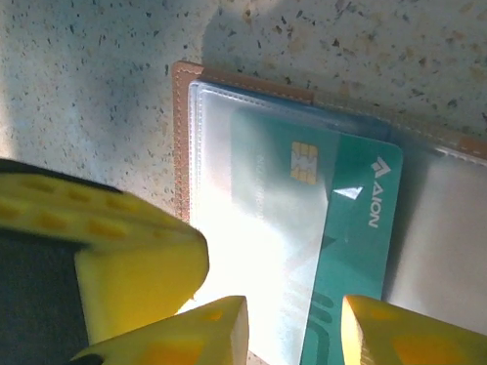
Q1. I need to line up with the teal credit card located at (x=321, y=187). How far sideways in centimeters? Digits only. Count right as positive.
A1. +0.7

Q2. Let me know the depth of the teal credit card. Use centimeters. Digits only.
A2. 10.4

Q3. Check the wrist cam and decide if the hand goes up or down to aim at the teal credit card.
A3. up

